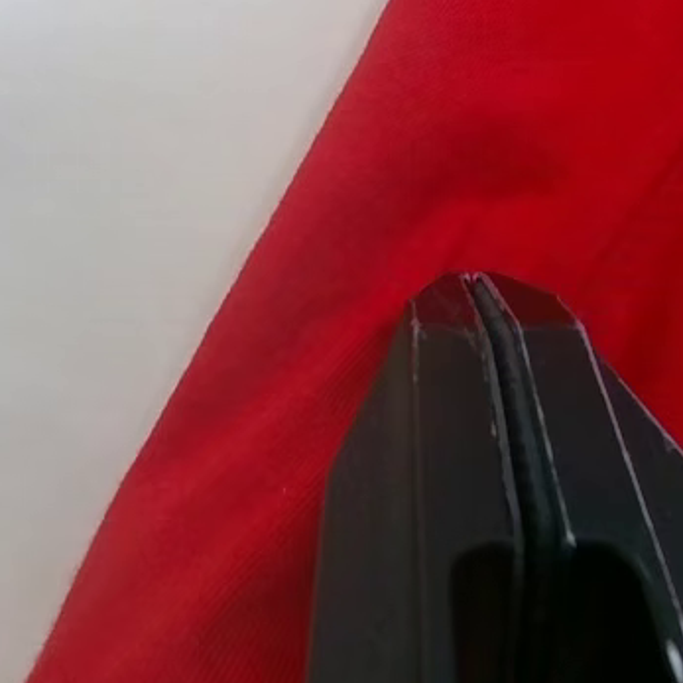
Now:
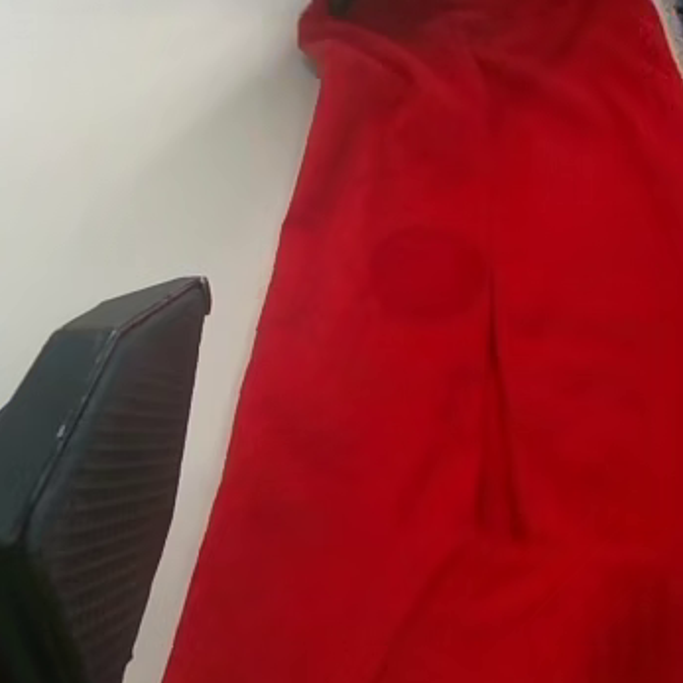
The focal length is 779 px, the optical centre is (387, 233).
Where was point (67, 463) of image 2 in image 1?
on the gripper
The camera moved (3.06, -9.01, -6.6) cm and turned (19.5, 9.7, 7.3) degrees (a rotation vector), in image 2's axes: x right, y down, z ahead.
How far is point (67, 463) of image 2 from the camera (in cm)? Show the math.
Same point in image 1: it moves with the camera, so can't triangulate
Estimated depth: about 6.1 cm
